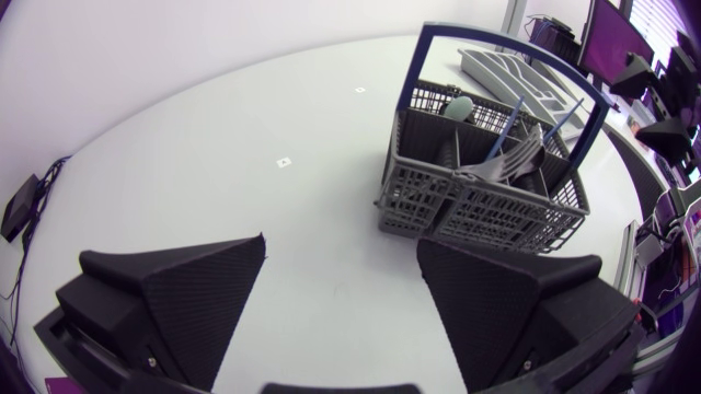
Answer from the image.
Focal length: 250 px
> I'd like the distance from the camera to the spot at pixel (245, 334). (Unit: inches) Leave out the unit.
7.7
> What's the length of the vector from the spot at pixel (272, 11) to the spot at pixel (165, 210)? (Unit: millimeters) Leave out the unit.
516
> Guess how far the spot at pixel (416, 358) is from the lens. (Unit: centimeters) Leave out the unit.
18.4
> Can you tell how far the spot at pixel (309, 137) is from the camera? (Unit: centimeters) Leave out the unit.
37.7
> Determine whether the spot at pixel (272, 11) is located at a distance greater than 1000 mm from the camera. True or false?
False
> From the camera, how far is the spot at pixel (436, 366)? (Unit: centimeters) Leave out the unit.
17.6
